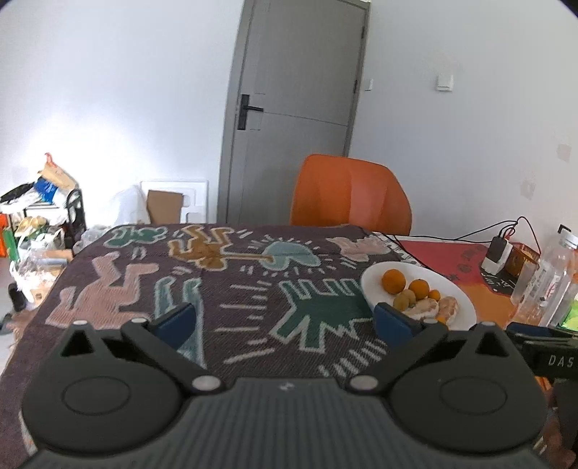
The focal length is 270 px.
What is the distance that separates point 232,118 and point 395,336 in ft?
5.59

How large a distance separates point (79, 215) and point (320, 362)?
6.227 ft

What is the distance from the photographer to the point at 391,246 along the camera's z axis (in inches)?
24.49

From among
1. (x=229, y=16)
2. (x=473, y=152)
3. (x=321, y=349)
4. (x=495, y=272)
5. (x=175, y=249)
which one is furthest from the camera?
(x=229, y=16)

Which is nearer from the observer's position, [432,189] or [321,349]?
[321,349]

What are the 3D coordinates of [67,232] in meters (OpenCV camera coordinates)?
(-1.428, -0.056, 1.325)

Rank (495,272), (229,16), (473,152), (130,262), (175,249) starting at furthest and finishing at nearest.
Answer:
(229,16)
(473,152)
(495,272)
(175,249)
(130,262)

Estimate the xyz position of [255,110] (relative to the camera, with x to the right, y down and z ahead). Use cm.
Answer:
(-19.6, -83.4, 156.7)

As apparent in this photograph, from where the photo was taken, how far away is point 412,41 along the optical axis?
105.7 centimetres

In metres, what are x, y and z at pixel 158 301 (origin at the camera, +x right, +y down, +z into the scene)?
(-0.176, 0.083, 0.335)

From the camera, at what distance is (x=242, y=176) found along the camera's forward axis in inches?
68.59

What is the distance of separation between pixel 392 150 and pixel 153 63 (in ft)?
5.12

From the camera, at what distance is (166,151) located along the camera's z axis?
1540mm

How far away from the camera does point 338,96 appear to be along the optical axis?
165.4 cm

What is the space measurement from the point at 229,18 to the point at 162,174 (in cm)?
113.2

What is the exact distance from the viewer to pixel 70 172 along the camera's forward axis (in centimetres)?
137.7

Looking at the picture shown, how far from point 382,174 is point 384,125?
0.68 metres

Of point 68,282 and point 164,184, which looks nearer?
point 68,282

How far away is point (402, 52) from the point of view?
3.804 ft

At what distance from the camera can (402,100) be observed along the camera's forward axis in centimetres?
124.2

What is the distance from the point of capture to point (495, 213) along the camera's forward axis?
30.50 inches

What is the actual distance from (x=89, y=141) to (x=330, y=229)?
169.5 centimetres

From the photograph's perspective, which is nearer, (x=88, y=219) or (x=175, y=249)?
(x=175, y=249)
